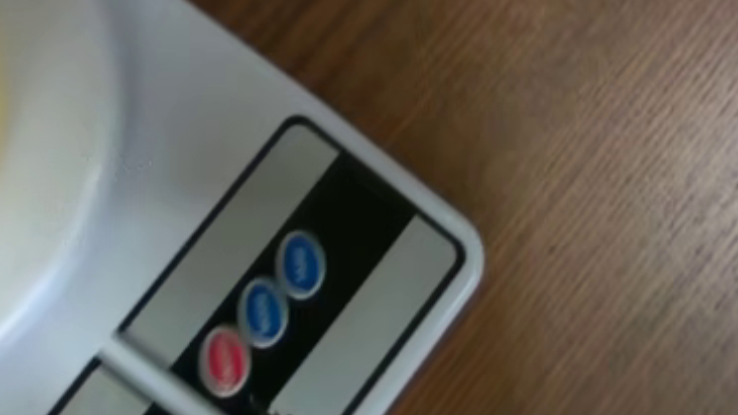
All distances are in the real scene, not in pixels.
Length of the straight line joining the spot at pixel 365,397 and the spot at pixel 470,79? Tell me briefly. 92 mm or so.
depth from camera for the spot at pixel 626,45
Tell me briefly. About 196 mm from the camera.
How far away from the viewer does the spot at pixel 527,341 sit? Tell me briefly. Roughly 179 mm.
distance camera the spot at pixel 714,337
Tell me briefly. 185 mm from the camera.
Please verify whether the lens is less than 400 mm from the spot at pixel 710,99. Yes
